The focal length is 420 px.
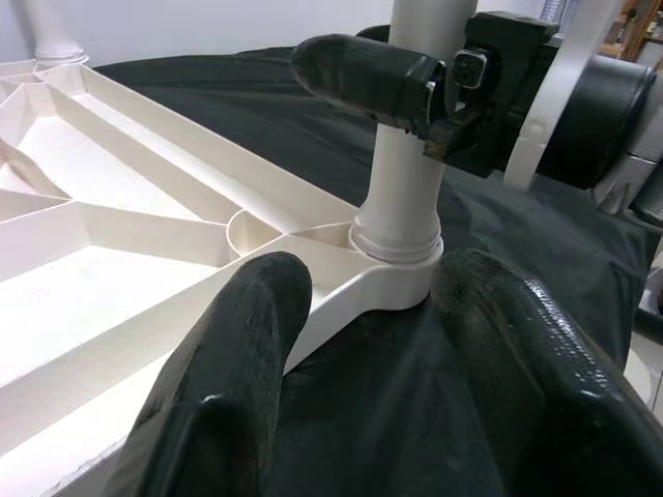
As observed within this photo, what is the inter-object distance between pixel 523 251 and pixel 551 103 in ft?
0.616

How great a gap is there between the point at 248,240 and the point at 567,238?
0.798 ft

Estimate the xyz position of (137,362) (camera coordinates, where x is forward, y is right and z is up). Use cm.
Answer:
(17.5, -8.2, -4.9)

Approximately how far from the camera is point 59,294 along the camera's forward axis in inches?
8.46

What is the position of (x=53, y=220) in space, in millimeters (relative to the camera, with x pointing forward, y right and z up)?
(228, -153, 15)

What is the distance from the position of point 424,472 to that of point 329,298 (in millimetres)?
82

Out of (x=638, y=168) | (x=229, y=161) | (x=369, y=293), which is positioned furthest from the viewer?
(x=229, y=161)

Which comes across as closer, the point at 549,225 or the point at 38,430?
the point at 38,430

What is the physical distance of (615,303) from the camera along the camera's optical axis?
266 millimetres

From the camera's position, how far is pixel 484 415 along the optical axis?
0.072 m

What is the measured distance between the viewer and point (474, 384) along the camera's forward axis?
0.252ft

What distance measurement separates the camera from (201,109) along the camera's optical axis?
459mm

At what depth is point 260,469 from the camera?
63mm

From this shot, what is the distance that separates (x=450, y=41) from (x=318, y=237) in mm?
115

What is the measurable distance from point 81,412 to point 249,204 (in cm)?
16.6

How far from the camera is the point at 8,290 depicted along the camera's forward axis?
0.213m

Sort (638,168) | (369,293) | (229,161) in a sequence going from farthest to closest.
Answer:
(229,161) > (369,293) > (638,168)

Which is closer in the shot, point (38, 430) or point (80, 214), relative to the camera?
point (38, 430)

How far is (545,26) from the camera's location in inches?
5.23

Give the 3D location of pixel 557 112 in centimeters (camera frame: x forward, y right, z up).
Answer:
(13.5, 7.2, 4.3)

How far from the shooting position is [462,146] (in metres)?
0.155

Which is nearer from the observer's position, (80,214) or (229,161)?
(80,214)

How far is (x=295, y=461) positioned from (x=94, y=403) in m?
0.082
